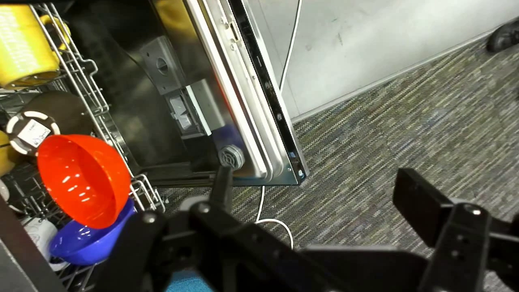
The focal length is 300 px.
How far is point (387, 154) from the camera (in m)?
1.481
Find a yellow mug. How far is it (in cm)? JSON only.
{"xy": [29, 62], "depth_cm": 41.6}
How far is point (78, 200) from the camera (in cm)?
41.0
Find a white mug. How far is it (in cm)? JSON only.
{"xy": [40, 229], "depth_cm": 48.7}
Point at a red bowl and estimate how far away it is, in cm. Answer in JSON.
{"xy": [83, 170], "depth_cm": 41.8}
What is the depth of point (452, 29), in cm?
143.7
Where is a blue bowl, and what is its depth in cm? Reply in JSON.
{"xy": [82, 243], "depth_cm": 46.6}
